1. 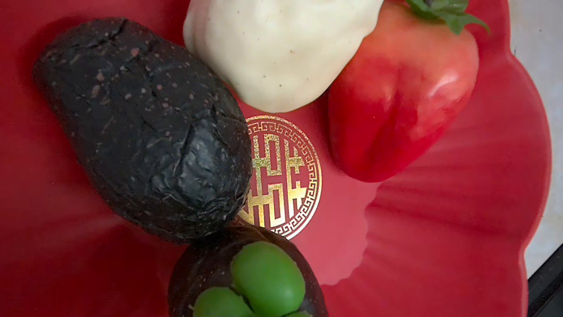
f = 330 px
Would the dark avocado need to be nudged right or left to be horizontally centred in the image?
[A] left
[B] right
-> B
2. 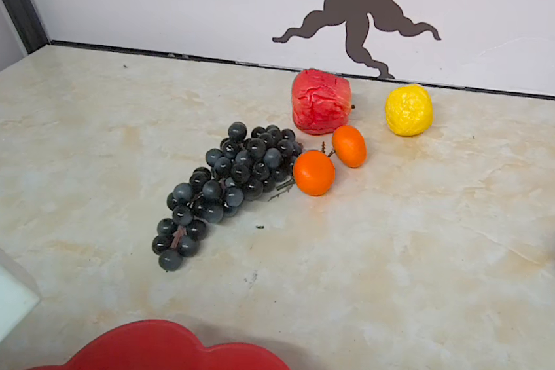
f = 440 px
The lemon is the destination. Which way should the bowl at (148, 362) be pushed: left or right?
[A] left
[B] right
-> B
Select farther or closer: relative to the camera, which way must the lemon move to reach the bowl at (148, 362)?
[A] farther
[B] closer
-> B
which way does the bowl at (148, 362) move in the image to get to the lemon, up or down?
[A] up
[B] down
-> A
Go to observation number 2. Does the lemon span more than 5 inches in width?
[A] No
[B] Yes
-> A
